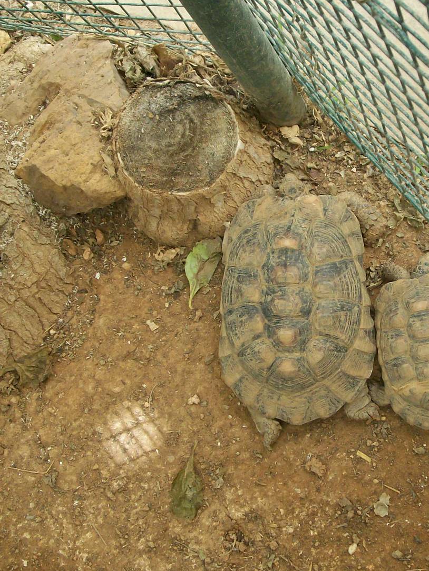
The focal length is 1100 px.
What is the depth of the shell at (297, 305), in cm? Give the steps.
Edges: (294, 186), (294, 425)
Real span ≈ 27.9 cm
Apparent span = 425 - 186 = 239 px
Depth = focal length × real span / apparent span = 1100 × 27.9 / 239 = 128.4 cm
